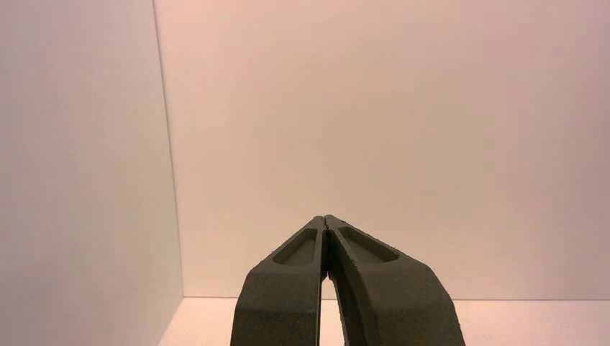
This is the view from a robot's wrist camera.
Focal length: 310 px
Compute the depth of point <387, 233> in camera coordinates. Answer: 61.3 cm
